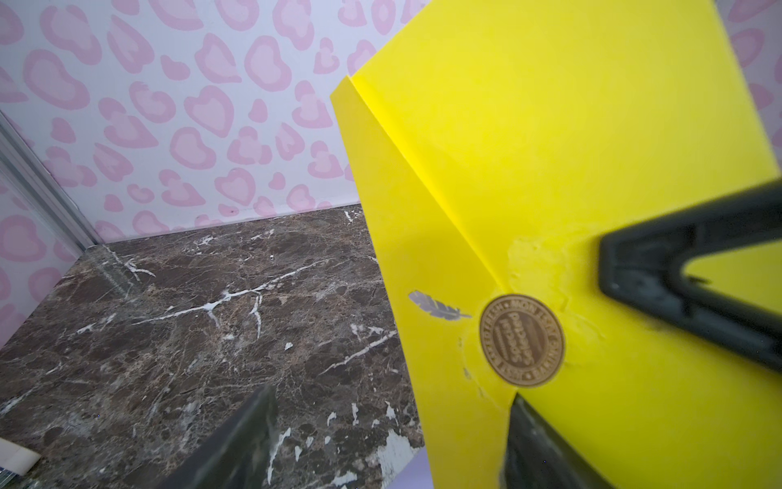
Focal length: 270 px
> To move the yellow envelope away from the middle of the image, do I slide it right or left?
right
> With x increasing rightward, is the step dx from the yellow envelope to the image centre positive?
no
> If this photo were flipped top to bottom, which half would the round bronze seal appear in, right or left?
right
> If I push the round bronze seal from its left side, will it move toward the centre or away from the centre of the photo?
away from the centre
